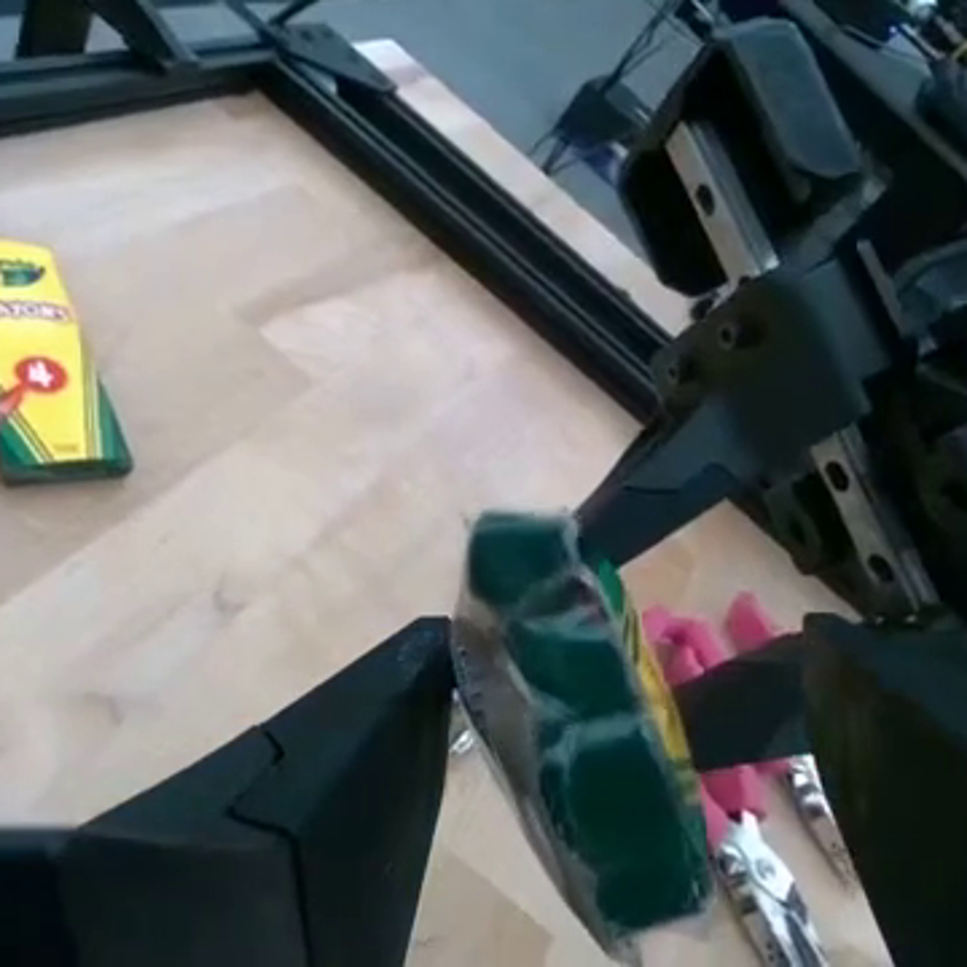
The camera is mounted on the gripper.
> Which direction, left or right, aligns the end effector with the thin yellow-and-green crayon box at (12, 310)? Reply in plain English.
From the hand's current position, the thin yellow-and-green crayon box at (12, 310) is to the left.
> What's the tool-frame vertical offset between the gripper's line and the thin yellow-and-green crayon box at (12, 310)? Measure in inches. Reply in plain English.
According to the wrist camera, the thin yellow-and-green crayon box at (12, 310) sits relative to the claw's center line at 0.6 in up.
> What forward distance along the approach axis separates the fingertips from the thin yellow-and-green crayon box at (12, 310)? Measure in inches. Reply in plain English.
The gripper's remaining advance to be level with the thin yellow-and-green crayon box at (12, 310) is 7.6 in.
